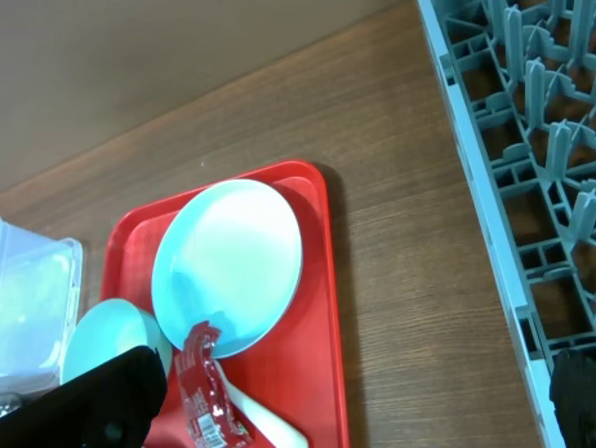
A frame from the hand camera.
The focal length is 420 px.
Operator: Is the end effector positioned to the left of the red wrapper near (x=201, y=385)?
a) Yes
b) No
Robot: b
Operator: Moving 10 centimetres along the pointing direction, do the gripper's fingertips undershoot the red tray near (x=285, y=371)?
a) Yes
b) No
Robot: a
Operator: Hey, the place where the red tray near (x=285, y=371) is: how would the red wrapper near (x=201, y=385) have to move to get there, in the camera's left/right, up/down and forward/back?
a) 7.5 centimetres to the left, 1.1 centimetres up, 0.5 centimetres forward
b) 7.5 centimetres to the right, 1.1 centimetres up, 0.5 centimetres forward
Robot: b
